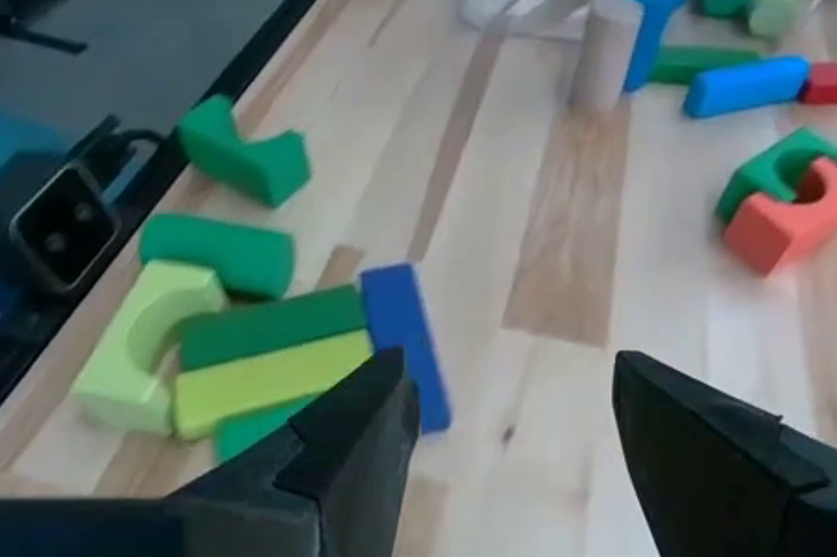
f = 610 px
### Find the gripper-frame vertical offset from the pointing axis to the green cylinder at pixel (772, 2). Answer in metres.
up by 0.08 m

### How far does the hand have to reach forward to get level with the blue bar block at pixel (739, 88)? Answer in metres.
0.28 m

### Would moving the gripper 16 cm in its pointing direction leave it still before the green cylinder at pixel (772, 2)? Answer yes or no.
yes

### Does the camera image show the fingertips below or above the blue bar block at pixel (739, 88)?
below

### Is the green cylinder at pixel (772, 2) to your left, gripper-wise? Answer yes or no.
no

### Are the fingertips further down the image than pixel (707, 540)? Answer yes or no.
no

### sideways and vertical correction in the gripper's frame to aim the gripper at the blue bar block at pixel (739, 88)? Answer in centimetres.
right by 15 cm / up by 3 cm

